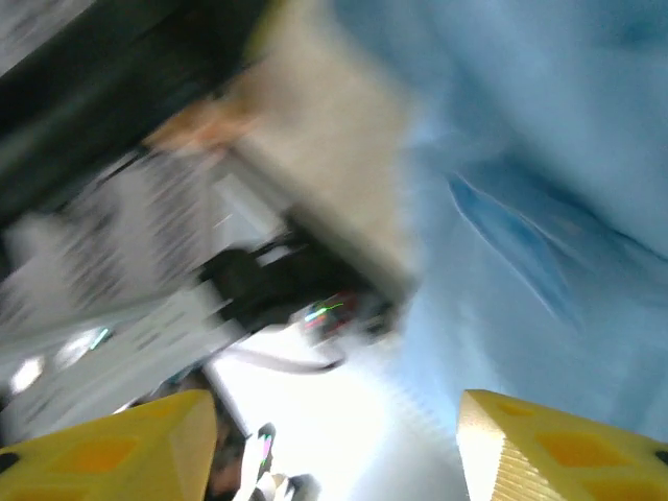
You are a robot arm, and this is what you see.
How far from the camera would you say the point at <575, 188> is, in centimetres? roughly 26.0cm
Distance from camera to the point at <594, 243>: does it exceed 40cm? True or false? false
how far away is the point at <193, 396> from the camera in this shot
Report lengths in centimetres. roughly 8.5cm
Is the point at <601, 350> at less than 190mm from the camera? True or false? false
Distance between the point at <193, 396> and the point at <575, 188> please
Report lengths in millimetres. roughly 263mm
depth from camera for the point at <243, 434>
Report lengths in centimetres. roughly 88.8cm
